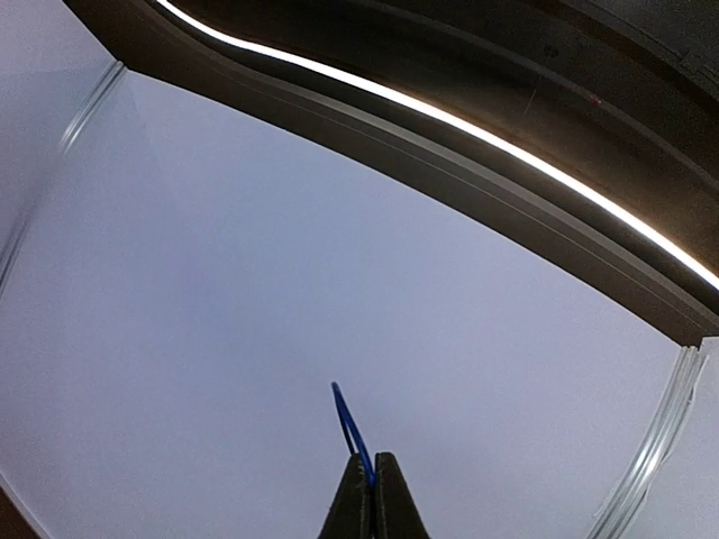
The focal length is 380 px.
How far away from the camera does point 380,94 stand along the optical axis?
2.112 meters

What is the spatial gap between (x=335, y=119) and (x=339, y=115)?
59 mm

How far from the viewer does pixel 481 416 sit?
46.5 cm

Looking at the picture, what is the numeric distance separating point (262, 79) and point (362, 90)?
89.0 centimetres

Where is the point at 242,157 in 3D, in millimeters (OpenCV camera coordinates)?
(-195, -173, 567)

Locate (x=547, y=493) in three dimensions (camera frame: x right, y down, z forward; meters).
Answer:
(0.259, 0.322, 0.433)

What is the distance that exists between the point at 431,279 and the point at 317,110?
2352 millimetres

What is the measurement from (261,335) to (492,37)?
266.1cm

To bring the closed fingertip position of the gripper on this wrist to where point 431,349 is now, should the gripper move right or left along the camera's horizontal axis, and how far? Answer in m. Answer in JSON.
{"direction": "right", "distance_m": 0.086}

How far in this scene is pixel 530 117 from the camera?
216.1 cm

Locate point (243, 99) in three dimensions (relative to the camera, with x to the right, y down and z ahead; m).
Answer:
(-0.904, -1.244, 2.547)

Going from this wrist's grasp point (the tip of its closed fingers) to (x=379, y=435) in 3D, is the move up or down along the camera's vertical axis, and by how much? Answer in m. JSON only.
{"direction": "down", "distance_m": 0.168}

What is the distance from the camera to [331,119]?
8.352 ft

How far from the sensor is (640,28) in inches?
47.22

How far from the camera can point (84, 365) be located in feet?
1.723

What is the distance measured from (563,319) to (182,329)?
549 millimetres

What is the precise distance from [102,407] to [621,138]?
284.5cm

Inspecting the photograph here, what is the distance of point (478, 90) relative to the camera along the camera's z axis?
223.3 centimetres

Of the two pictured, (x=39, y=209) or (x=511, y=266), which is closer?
(x=511, y=266)

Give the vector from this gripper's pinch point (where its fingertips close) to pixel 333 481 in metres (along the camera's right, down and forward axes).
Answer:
(-0.046, 0.238, 0.373)

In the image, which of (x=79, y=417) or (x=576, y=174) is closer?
(x=79, y=417)

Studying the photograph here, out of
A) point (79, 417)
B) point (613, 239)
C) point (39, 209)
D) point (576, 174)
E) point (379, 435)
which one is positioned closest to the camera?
point (379, 435)

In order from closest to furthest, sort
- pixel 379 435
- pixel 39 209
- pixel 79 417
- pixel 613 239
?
pixel 379 435, pixel 79 417, pixel 39 209, pixel 613 239

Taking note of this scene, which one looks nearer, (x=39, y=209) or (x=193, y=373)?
(x=193, y=373)

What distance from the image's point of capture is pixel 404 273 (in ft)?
1.668

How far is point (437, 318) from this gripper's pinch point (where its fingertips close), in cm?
41.2

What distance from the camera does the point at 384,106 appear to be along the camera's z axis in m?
2.264
